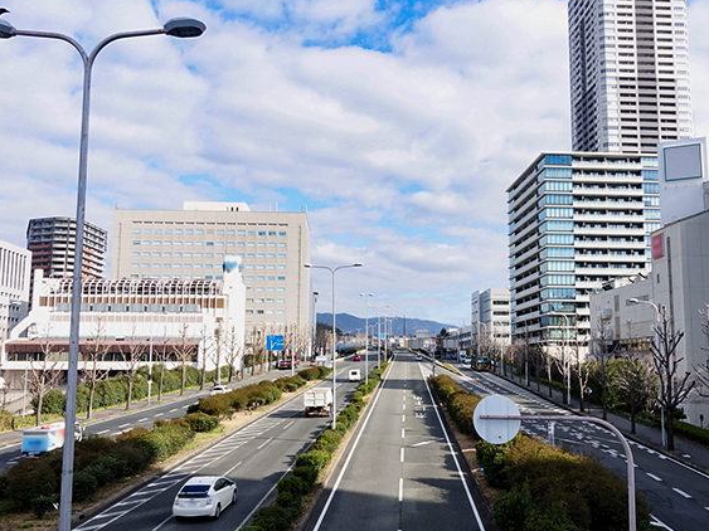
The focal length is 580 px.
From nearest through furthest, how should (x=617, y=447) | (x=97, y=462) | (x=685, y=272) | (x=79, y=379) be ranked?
(x=97, y=462), (x=617, y=447), (x=685, y=272), (x=79, y=379)

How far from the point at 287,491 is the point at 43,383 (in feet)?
97.9

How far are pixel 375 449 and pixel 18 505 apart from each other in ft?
62.3

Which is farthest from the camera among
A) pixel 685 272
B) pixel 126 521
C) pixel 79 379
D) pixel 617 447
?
pixel 79 379

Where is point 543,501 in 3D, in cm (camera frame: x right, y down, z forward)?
(614, 767, 1819)

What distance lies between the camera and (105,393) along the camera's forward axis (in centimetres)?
5611

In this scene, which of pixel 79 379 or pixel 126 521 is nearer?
pixel 126 521

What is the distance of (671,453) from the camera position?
35.0m

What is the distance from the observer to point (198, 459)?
32588mm

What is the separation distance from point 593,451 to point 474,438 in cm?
739

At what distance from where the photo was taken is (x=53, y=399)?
4942cm

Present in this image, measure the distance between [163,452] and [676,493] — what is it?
25557 millimetres

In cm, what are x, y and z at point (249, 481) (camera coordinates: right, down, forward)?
(-486, 1014, 2728)

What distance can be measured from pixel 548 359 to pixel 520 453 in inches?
2083

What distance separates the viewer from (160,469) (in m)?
29.6

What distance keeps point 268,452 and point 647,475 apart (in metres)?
21.1

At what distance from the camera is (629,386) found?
4346 centimetres

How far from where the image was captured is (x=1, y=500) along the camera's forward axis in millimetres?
23158

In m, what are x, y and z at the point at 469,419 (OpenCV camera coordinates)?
(7.40, 9.93, 36.45)

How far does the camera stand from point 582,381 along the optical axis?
58179mm

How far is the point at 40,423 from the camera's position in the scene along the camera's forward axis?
4500 cm

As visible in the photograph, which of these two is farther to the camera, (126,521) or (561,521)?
(126,521)
